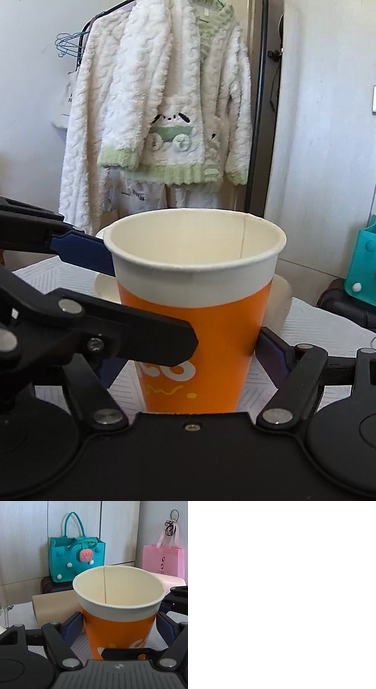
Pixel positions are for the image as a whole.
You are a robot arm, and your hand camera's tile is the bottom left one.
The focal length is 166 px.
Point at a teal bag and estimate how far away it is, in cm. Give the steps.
Location: (77, 559)
Edge pixels: (49, 574), (88, 537)
Span in the image = √((88 − 49)² + (574 − 537)²) = 54 px
True span ≈ 28.0 cm
Depth = focal length × true span ÷ span in the image = 166 × 28.0 ÷ 54 = 86.1 cm
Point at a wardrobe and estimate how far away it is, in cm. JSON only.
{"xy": [71, 505], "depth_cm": 88.5}
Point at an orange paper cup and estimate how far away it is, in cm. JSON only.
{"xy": [119, 616], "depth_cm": 11.7}
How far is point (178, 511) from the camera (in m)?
0.946
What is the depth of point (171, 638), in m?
0.106
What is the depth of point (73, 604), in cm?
24.2
